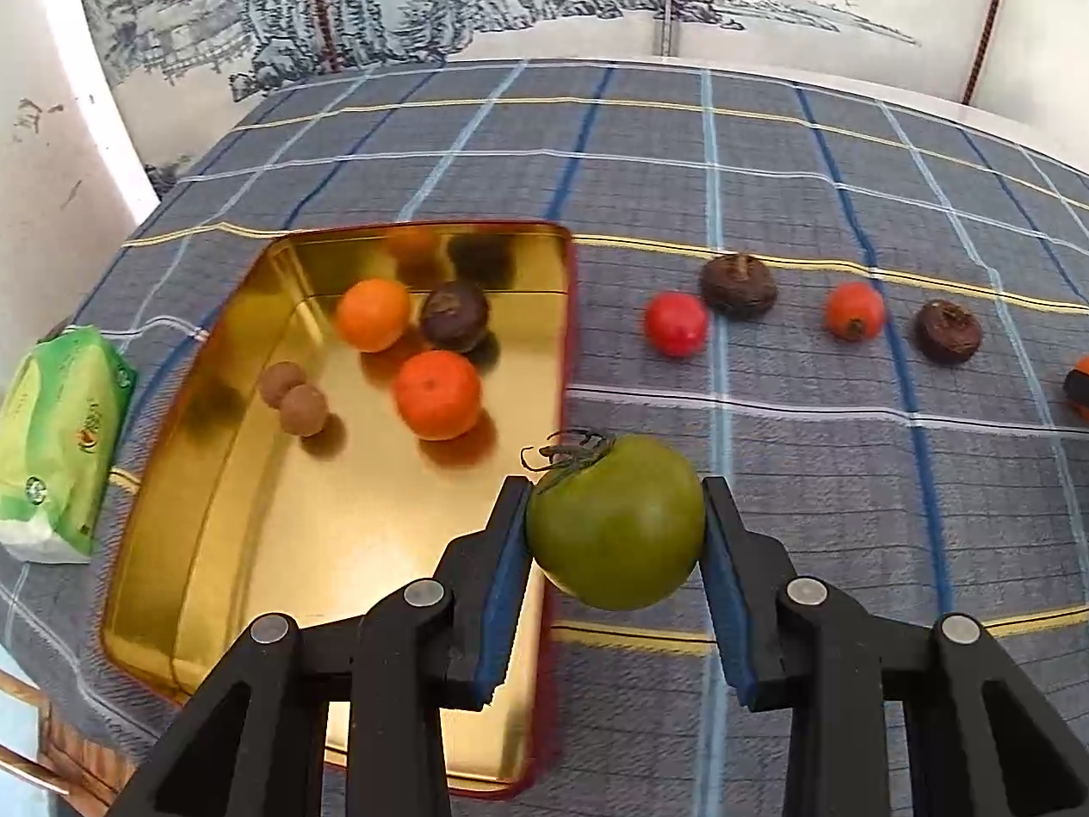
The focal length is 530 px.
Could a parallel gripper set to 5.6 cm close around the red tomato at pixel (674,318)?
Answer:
yep
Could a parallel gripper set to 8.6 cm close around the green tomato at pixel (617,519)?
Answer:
yep
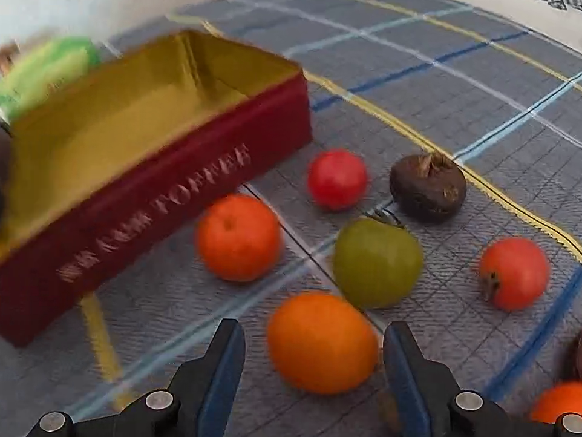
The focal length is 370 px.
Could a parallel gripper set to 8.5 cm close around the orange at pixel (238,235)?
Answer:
yep
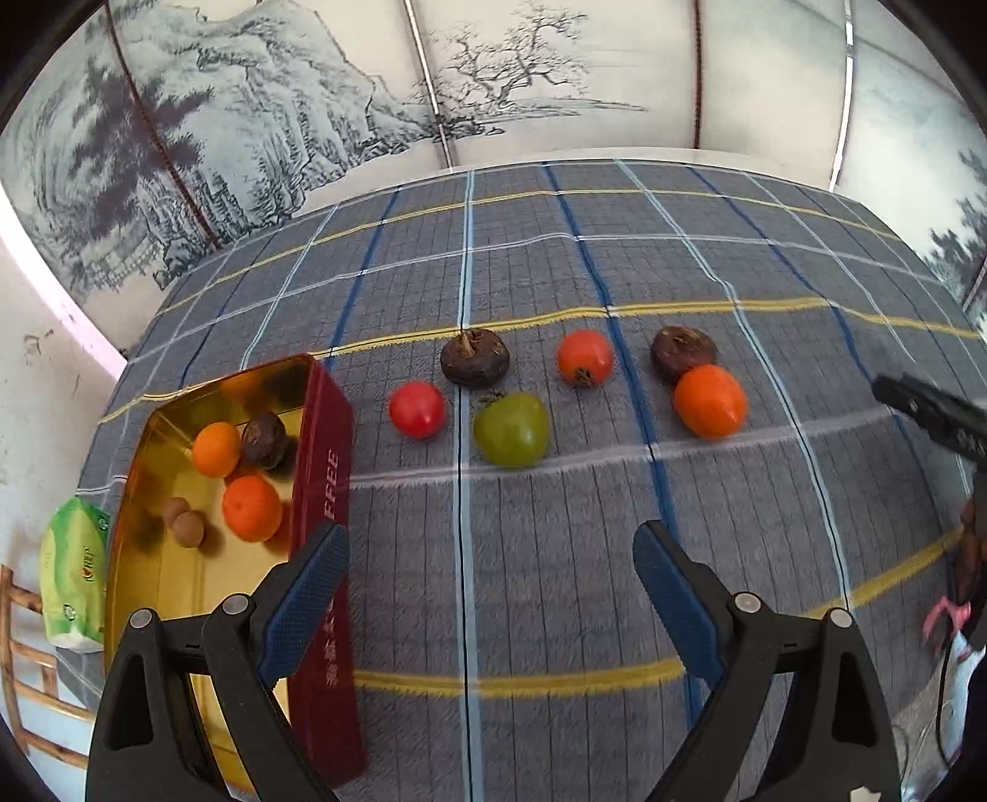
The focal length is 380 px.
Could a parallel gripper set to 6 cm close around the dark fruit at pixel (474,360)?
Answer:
yep
